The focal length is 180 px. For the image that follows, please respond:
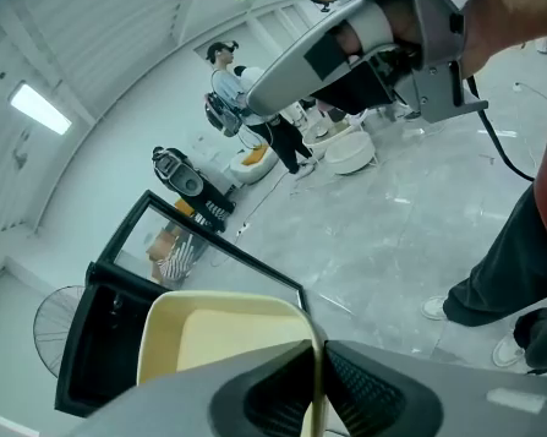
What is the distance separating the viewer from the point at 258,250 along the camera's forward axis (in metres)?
1.896

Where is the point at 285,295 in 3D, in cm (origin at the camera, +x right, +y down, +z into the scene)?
(6.3, 46.5, 105.3)

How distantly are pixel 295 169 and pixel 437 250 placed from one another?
1.734 m

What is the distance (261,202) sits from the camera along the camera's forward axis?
8.288ft

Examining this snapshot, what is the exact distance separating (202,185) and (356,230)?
226.9cm

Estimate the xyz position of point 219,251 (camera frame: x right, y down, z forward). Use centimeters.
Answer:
(-26.0, 15.2, 88.2)

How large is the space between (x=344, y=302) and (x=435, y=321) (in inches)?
19.81

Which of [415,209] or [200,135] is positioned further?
[200,135]

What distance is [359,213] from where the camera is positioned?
1264 mm

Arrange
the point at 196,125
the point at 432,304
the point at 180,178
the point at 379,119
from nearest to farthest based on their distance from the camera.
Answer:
1. the point at 432,304
2. the point at 379,119
3. the point at 180,178
4. the point at 196,125

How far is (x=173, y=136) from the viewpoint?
2899 millimetres

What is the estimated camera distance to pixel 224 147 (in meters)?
3.303

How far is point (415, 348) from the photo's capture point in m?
0.527

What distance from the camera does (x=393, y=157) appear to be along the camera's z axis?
136.9cm

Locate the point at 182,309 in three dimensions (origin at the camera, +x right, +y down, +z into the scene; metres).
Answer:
(-0.086, 0.078, 0.153)

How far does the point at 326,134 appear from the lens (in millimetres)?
1417

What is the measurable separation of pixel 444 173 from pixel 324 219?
0.974 m

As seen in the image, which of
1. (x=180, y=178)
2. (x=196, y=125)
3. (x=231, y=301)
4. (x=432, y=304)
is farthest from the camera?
(x=196, y=125)

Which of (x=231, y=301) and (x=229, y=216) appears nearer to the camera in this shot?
(x=231, y=301)

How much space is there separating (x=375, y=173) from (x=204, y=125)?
2.869 m

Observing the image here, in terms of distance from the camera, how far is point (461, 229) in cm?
66.4

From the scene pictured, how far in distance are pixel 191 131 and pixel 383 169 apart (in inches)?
117.36

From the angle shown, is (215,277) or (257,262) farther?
(257,262)
